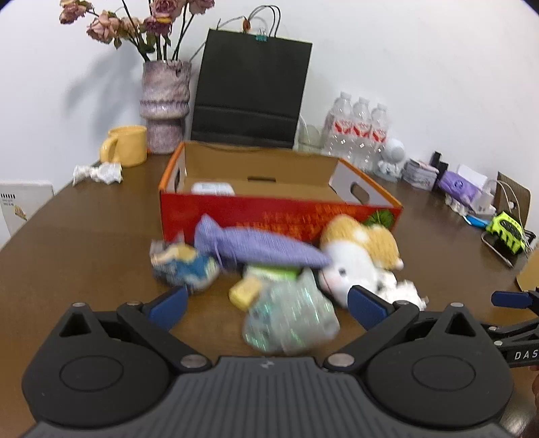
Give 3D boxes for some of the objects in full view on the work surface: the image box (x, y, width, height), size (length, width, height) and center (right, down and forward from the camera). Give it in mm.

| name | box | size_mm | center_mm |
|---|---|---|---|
| crumpled clear plastic bag | [243, 269, 97, 86] | [67, 43, 62] | [16, 83, 184] |

